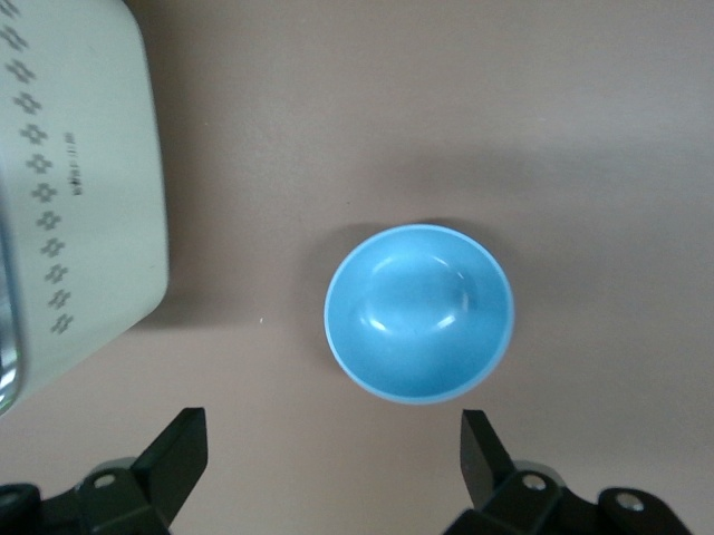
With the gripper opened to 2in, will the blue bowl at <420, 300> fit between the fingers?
No
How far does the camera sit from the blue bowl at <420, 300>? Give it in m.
The depth is 0.348m.
